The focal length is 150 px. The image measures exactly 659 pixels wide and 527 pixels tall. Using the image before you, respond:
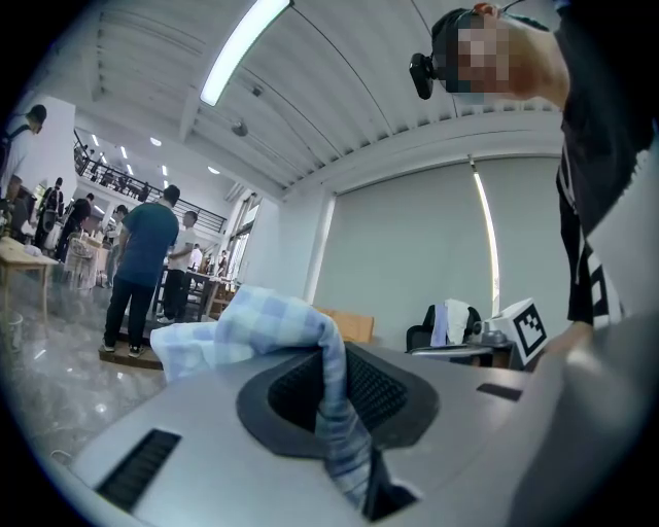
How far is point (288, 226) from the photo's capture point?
2.398 metres

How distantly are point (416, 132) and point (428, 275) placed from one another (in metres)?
1.519

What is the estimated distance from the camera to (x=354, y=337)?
3.929 ft

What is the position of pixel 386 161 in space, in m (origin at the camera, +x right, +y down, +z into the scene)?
(0.640, -1.207, 1.571)

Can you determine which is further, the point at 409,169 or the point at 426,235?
the point at 409,169

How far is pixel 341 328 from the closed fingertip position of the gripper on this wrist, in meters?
1.293

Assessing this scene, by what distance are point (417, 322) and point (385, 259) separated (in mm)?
639

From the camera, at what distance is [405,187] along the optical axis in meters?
1.547

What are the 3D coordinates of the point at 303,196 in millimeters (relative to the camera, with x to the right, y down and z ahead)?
(-471, -1121, 2417)

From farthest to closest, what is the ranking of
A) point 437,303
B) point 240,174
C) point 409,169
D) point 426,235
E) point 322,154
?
point 240,174 > point 322,154 > point 409,169 > point 426,235 > point 437,303

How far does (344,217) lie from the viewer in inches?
76.99

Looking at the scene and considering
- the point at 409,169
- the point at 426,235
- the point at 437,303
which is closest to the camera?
the point at 437,303

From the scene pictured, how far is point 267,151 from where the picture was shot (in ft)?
6.134

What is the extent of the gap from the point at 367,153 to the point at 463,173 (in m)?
1.097

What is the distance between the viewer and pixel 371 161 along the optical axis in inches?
65.19

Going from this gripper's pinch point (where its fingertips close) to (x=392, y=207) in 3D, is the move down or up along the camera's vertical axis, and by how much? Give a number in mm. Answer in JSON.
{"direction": "up", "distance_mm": 672}

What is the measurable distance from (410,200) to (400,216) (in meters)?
0.223

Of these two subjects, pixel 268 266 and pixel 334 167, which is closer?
pixel 334 167

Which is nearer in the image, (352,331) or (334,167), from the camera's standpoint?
(352,331)

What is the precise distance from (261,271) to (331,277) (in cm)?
144.5

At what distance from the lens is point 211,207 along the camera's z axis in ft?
17.519

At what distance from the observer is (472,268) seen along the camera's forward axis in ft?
3.224

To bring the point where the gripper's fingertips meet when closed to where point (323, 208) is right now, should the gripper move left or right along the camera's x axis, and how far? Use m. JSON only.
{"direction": "left", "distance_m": 0.118}

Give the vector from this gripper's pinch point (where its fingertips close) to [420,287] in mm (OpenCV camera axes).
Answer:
(735, 146, 1083)

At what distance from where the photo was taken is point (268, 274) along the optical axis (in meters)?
2.374

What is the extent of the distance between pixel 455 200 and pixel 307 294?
1.844 metres

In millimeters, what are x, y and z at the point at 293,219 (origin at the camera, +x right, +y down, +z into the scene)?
(-597, -700, 2363)
